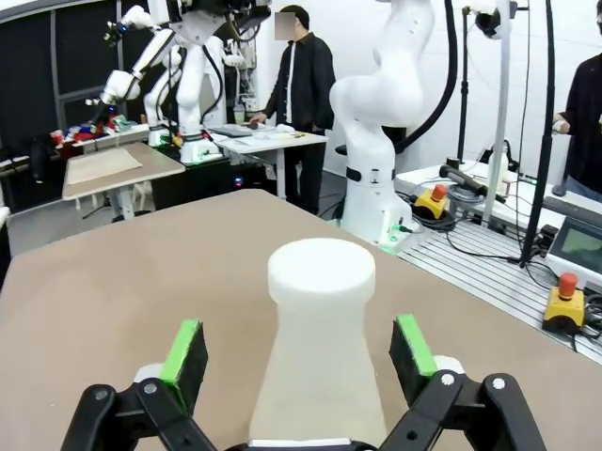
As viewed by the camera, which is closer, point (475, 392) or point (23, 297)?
point (475, 392)

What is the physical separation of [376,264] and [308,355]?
34.1 cm

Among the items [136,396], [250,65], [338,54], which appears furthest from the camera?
[250,65]

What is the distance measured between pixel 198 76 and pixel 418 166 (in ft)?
6.97

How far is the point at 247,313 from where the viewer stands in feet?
1.27

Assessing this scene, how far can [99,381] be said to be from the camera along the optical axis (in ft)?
0.92

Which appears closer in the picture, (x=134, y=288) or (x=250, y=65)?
(x=134, y=288)

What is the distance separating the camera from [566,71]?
62.36 inches

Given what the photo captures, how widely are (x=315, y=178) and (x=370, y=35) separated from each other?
1594mm

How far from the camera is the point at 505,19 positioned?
634mm

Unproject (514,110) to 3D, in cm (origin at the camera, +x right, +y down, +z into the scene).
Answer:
(158.2, -89.3, 204.2)

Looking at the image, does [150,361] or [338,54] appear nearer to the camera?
[150,361]

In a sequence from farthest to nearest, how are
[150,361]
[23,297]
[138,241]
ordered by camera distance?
[138,241] > [23,297] > [150,361]

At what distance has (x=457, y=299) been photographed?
392mm

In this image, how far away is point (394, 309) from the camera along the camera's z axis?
38.4 centimetres

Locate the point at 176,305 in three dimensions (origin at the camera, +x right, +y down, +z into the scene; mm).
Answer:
(-155, 93, 401)

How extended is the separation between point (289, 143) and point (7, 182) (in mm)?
3767

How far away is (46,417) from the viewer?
0.22 m

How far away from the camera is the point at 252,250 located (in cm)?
52.7

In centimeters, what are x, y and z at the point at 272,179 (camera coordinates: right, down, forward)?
(-22.3, -41.6, 271.4)

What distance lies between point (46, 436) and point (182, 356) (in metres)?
0.26

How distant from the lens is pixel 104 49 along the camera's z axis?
3414 millimetres

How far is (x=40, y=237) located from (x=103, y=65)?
7.659 feet
